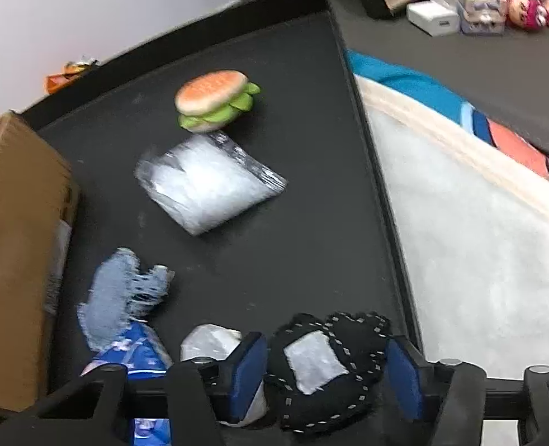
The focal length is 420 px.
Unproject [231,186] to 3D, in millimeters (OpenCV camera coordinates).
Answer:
(-25, -22, 245)

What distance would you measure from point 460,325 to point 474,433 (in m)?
0.136

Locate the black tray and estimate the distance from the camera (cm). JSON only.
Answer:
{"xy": [293, 231], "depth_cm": 23.8}

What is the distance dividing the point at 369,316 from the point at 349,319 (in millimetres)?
11

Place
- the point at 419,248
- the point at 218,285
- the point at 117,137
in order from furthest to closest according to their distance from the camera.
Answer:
the point at 117,137, the point at 218,285, the point at 419,248

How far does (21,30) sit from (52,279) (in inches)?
43.19

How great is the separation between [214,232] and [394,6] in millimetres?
335

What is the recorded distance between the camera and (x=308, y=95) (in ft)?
0.943

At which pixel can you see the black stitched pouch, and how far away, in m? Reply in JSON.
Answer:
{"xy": [325, 380], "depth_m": 0.175}

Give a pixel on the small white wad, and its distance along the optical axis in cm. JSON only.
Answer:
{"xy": [209, 342], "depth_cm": 17.8}

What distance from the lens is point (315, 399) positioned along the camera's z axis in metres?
0.172

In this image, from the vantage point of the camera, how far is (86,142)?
0.364 meters

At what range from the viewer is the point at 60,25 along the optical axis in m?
1.034

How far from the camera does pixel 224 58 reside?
1.127 ft

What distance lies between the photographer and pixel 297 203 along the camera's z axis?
0.246 m

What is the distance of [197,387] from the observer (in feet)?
0.277

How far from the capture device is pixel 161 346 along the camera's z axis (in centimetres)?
22.1

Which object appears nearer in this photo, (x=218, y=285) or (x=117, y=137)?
(x=218, y=285)

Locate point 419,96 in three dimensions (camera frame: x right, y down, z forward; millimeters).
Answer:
(95, -86, 259)

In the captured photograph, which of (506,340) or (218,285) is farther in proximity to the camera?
(218,285)
